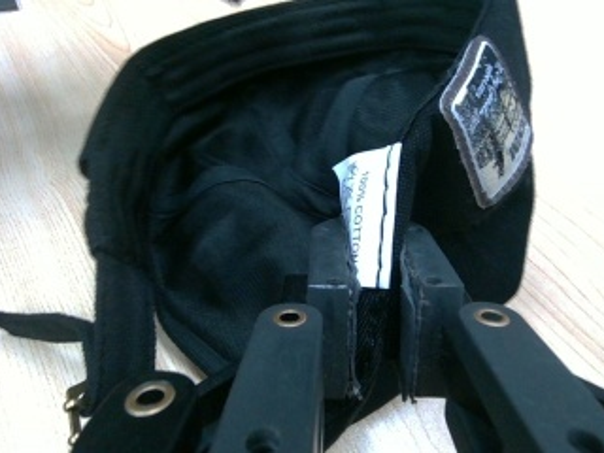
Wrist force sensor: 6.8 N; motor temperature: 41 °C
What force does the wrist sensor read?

6.8 N

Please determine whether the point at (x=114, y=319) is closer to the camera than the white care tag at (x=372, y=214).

Nope.

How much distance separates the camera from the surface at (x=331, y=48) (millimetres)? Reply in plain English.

Its depth is about 209 millimetres.

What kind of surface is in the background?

A light wood-grain surface

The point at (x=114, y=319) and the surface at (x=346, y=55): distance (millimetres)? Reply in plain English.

roughly 165 millimetres

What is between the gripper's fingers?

The edge of a black cap, by its white label

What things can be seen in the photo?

A black cap with a label and a patch, and gripper fingers

